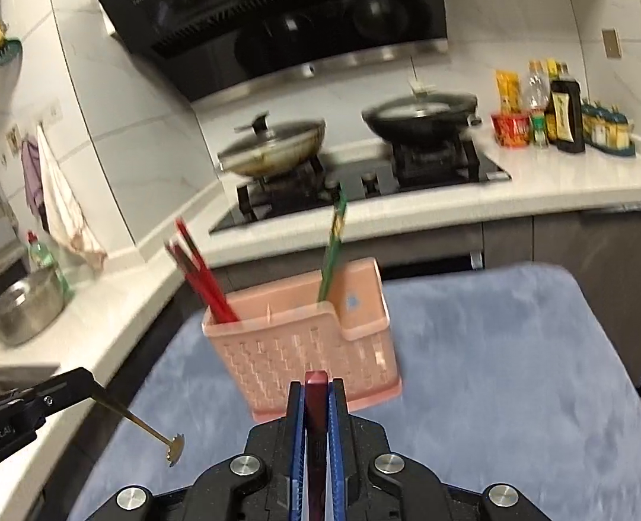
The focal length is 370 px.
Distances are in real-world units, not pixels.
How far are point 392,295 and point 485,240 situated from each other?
31.1 centimetres

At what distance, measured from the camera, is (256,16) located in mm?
899

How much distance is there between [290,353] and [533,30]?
1323 mm

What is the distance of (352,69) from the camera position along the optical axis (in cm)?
112.3

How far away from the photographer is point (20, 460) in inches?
13.15

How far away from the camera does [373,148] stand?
4.024 feet

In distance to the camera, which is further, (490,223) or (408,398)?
(490,223)

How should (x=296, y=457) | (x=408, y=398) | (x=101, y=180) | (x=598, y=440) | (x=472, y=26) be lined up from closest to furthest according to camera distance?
(x=296, y=457)
(x=598, y=440)
(x=408, y=398)
(x=101, y=180)
(x=472, y=26)

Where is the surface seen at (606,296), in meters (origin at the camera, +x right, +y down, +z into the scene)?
(0.746, 0.070, 0.741)

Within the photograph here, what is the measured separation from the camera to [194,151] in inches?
48.41

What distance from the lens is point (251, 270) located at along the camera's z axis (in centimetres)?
85.3

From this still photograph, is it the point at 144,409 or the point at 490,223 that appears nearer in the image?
the point at 144,409

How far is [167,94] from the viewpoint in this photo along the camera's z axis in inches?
42.66

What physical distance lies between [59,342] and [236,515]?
2.631 feet

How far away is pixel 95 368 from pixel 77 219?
0.484 metres

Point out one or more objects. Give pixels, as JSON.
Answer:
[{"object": "thin fork", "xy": [149, 429]}, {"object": "dark red chopstick", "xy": [316, 497]}]

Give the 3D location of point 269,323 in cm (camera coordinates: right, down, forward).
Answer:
(-4.8, 5.8, 34.0)

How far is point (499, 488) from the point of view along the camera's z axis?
0.056 metres
